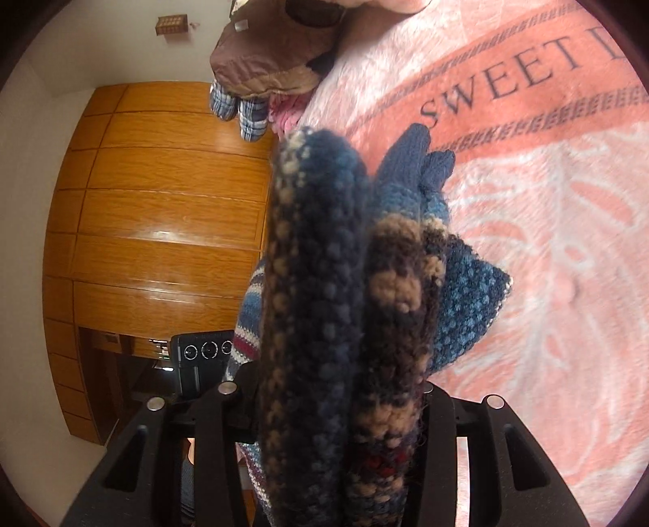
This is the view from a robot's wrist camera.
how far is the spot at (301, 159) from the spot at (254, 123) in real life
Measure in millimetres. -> 944 mm.
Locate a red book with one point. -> This image doesn't seem to have a red book in it.
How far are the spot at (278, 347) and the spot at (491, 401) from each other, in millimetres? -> 73 mm.
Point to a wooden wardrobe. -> (162, 227)
